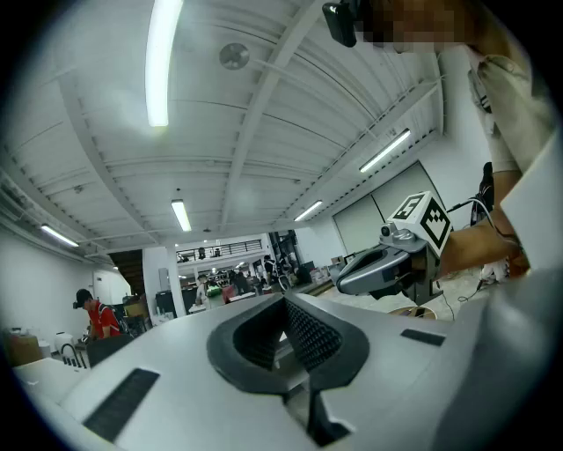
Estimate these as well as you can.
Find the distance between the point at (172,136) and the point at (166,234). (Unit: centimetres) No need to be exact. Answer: 317 centimetres
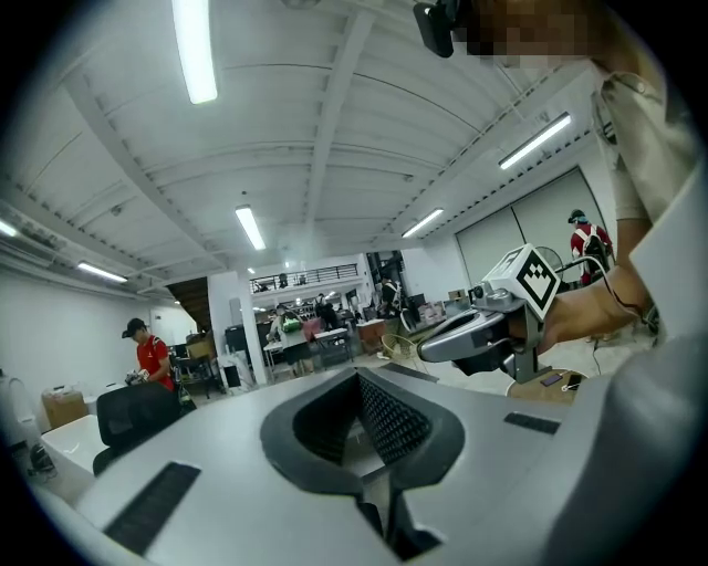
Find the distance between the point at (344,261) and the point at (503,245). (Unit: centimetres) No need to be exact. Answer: 472 centimetres
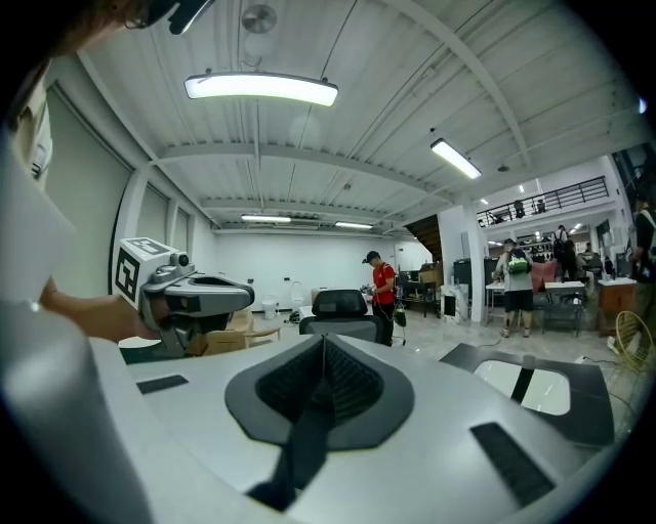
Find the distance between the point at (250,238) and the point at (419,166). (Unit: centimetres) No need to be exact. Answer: 473 centimetres
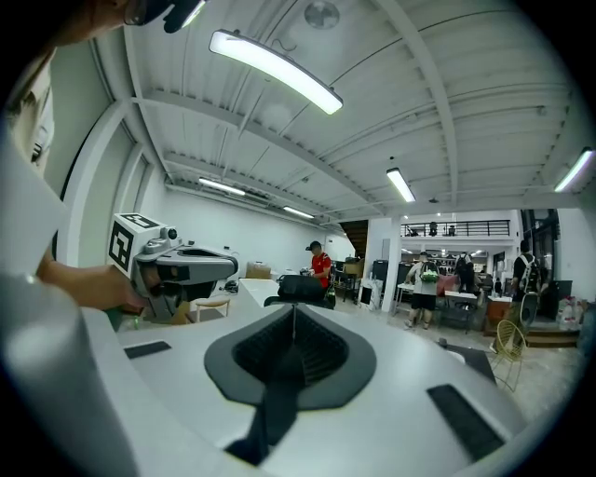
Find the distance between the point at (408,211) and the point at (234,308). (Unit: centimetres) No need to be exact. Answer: 479 centimetres
